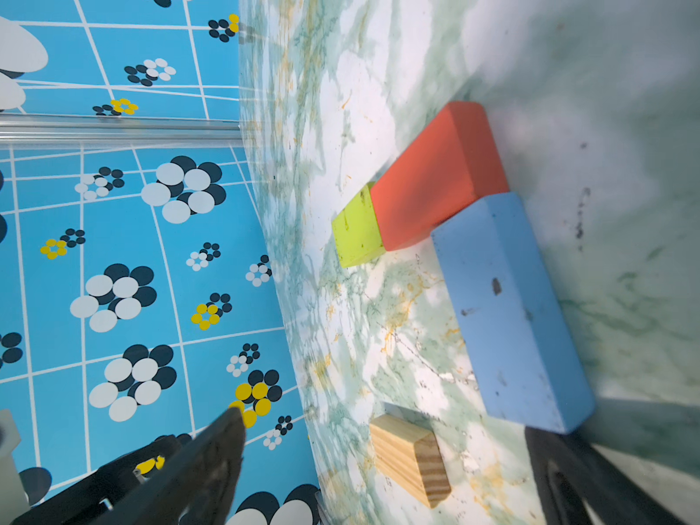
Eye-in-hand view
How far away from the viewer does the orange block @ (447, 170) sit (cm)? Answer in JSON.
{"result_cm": 9.4}
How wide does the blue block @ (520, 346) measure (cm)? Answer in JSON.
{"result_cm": 3.0}
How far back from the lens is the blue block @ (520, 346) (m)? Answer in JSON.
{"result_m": 0.082}
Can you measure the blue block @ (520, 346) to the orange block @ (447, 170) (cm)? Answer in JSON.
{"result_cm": 5.3}
